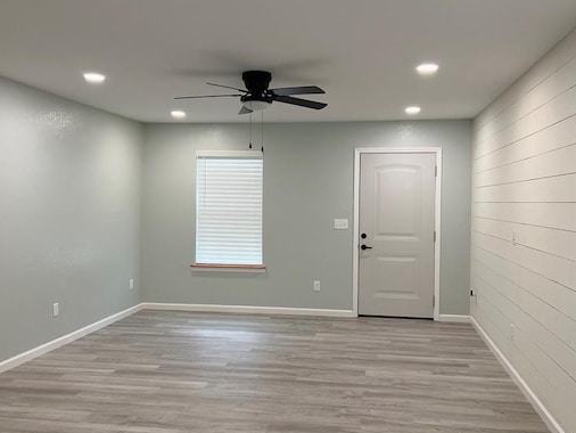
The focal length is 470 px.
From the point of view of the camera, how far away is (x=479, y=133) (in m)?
5.32

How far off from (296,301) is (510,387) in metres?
2.98

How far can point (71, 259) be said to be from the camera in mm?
4854

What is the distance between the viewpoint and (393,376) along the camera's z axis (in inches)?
155

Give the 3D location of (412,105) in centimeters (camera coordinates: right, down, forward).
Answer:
(131, -117, 492)

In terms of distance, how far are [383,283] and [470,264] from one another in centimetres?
109

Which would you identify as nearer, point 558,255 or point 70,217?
point 558,255

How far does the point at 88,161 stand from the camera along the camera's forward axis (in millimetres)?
5119

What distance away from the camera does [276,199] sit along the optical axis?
618 cm

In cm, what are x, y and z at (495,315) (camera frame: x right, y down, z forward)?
(201, 95, 451)

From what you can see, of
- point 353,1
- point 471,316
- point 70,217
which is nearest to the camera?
point 353,1

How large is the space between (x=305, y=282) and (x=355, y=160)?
1711 millimetres

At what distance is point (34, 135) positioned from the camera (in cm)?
431

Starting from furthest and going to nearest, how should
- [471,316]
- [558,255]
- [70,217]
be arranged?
[471,316]
[70,217]
[558,255]

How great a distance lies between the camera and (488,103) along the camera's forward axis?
4737mm

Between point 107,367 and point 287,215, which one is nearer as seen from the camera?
point 107,367

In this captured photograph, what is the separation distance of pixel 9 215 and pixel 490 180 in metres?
4.51

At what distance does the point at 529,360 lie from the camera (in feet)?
11.3

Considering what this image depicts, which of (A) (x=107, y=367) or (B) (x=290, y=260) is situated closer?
(A) (x=107, y=367)

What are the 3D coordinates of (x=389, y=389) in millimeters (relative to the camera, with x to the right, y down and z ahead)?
(795, 1343, 3659)

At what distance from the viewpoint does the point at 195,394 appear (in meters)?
3.54

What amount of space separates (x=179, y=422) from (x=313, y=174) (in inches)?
146

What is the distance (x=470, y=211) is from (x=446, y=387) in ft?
8.92
